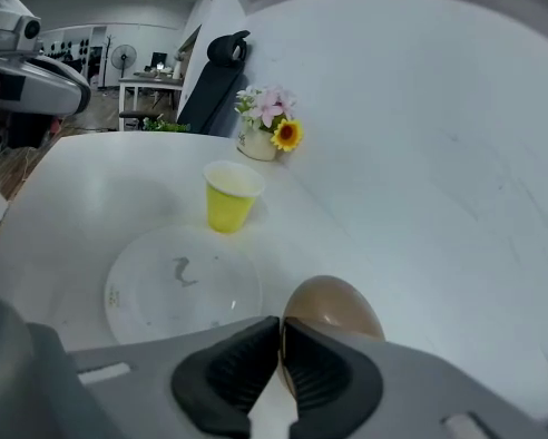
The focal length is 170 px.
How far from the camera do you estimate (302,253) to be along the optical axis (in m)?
0.256

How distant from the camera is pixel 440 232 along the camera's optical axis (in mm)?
202

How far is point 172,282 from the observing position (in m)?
0.149

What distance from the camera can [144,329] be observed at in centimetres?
11.1

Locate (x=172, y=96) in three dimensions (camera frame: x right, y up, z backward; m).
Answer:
(-2.170, 2.643, -2.902)

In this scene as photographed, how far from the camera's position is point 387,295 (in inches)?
9.92

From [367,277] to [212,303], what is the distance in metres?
0.259

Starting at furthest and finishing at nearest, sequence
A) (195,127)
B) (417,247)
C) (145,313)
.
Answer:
(195,127) → (417,247) → (145,313)

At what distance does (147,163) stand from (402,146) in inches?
18.94

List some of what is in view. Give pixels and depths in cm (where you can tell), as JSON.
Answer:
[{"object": "clear plate", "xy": [184, 285]}, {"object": "brown bowl", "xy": [334, 304]}, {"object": "yellow cup", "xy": [228, 196], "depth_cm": 17.7}]

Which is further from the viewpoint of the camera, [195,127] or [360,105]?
[195,127]

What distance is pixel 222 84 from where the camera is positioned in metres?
0.598

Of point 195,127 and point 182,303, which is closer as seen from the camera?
point 182,303

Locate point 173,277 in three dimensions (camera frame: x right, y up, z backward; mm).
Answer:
(-104, -58, -153)

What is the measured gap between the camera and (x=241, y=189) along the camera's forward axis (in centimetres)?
21.2

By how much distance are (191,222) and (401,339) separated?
1.242ft

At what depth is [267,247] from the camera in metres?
0.239

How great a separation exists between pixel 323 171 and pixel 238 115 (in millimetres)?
574
